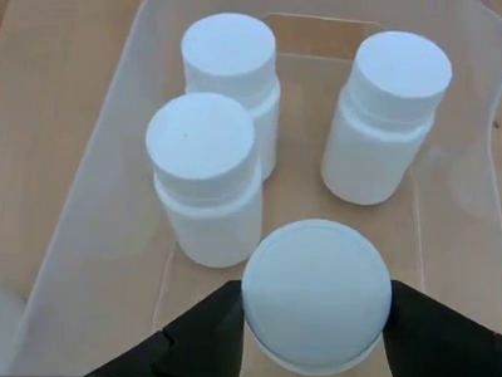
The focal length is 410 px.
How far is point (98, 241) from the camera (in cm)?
19.4
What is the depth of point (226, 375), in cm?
8.7
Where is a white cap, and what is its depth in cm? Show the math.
Pixel: (316, 280)
Edge pixels: (316, 220), (316, 375)
Size in the image = 375 - 220 = 155 px
Actual size ≈ 3.6 cm
Distance from the camera = focal length * actual size / size in the image = 410 * 3.6 / 155 = 9.5 cm
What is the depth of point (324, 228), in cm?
9.9
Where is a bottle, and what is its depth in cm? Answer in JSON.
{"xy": [400, 76], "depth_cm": 14.9}
